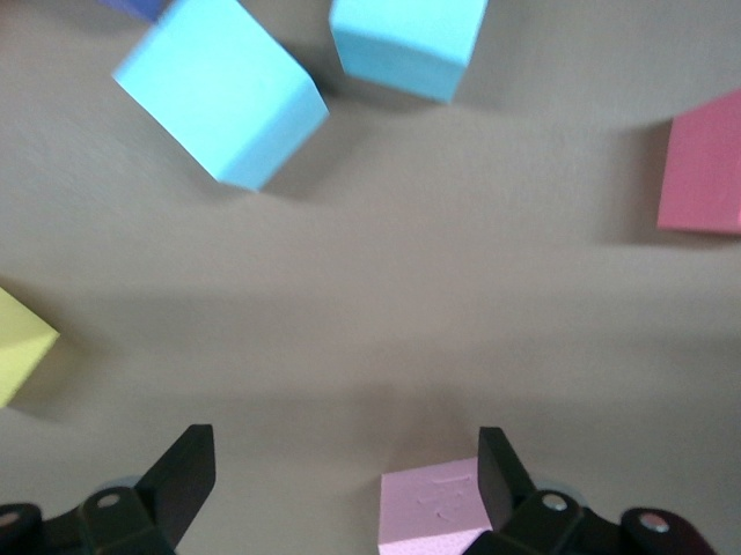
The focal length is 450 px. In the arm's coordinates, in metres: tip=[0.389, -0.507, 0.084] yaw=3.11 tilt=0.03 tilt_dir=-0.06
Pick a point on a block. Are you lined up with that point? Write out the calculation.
Block: at (210, 74)
Spot straight below the gripper: (362, 375)
Gap right in the picture: about -0.057 m
Gap up in the picture: about 0.148 m
Picture right, in the arm's axes = (cos(yaw), sin(yaw)) = (cos(3.11), sin(3.11)) = (-1.000, 0.032)
Picture up, in the arm's axes = (-sin(yaw), cos(yaw)) = (-0.032, -1.000)
Move = gap right * picture right + gap up * picture up = -0.057 * (-1.000, 0.032) + 0.148 * (-0.032, -1.000) = (0.052, -0.150) m
Goal = tip + move = (0.389, -0.507) + (0.052, -0.150) = (0.441, -0.657) m
Length of the move = sqrt(0.052^2 + (-0.150)^2) = 0.159 m
Lined up (within 0.02 m)? 0.159 >= 0.02, so no
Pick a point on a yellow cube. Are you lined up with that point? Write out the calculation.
Yellow cube: at (27, 335)
Spot straight below the gripper: (362, 375)
Gap right in the picture: about -0.183 m
Gap up in the picture: about 0.029 m
Picture right, in the arm's axes = (cos(yaw), sin(yaw)) = (cos(3.11), sin(3.11)) = (-1.000, 0.032)
Picture up, in the arm's axes = (-sin(yaw), cos(yaw)) = (-0.032, -1.000)
Move = gap right * picture right + gap up * picture up = -0.183 * (-1.000, 0.032) + 0.029 * (-0.032, -1.000) = (0.182, -0.035) m
Goal = tip + move = (0.389, -0.507) + (0.182, -0.035) = (0.571, -0.542) m
Length of the move = sqrt(0.182^2 + (-0.035)^2) = 0.185 m
Lined up (within 0.02 m)? 0.185 >= 0.02, so no
